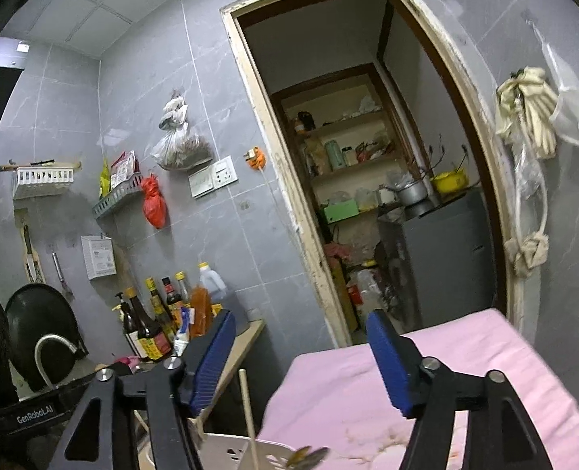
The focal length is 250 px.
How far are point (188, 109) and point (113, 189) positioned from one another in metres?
0.392

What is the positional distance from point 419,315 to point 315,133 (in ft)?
5.118

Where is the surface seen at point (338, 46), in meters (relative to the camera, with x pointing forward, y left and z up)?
(1.653, -0.398, 1.634)

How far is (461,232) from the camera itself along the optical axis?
3.158ft

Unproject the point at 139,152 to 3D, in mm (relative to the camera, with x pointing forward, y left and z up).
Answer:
(814, 595, 335)

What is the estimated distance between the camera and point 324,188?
2.015 m

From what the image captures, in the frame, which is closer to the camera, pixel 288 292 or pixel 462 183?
pixel 288 292

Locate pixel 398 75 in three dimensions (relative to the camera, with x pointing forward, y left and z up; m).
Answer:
(1.385, -0.762, 1.161)

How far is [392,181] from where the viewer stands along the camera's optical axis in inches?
74.81

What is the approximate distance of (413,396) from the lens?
0.055 m

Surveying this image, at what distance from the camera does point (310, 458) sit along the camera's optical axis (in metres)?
0.121

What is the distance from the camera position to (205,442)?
0.191 metres

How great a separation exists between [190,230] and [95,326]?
515 millimetres

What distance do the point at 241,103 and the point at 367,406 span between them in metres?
0.854

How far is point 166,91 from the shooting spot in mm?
758

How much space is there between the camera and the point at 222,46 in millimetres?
698

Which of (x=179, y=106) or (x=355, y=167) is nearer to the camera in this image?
(x=179, y=106)

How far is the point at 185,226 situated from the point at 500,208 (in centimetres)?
110.3

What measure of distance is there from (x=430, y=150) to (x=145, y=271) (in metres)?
1.793

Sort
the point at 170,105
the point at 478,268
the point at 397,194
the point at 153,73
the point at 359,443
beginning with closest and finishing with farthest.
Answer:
the point at 359,443
the point at 170,105
the point at 153,73
the point at 478,268
the point at 397,194

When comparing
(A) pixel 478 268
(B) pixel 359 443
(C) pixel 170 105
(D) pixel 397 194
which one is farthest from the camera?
(D) pixel 397 194

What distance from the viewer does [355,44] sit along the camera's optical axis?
5.217 feet

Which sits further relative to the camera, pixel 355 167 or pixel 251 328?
pixel 355 167
